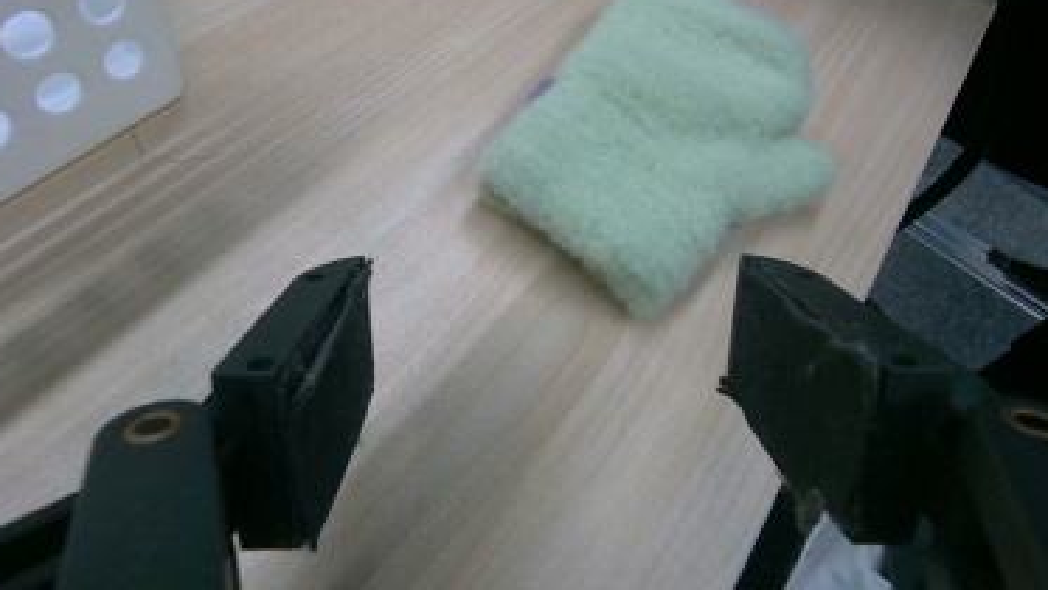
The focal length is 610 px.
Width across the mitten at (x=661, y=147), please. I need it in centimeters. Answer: About 7.2 cm across.
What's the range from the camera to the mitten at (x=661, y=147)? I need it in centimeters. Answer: Roughly 16.8 cm from the viewpoint.
